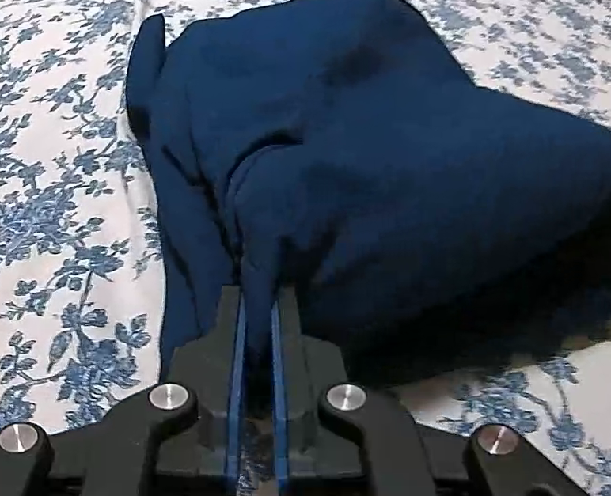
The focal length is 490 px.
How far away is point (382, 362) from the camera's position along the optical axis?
0.577ft

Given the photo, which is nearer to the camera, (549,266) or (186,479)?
(186,479)

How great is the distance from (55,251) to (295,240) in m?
0.139

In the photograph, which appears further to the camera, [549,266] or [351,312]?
[549,266]

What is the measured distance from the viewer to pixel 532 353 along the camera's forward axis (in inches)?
7.34

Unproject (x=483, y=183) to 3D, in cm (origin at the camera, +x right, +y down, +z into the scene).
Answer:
(6.1, -2.1, 15.9)

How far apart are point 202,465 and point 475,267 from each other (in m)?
0.116

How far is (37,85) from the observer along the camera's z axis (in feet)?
1.096

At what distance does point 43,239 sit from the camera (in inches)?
8.62

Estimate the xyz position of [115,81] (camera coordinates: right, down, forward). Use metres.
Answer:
(-0.144, -0.125, 0.337)

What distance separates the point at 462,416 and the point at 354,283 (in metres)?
0.070

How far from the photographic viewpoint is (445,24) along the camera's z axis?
48.5 cm

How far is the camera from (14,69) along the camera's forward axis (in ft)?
1.155

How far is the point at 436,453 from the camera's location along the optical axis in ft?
0.249

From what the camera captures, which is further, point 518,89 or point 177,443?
point 518,89

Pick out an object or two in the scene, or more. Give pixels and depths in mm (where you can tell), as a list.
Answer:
- large dark blue garment (351, 142)
- floral bed sheet (3, 190): 249 mm

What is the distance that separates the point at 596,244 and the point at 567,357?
49mm

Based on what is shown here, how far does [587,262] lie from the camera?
0.187 metres
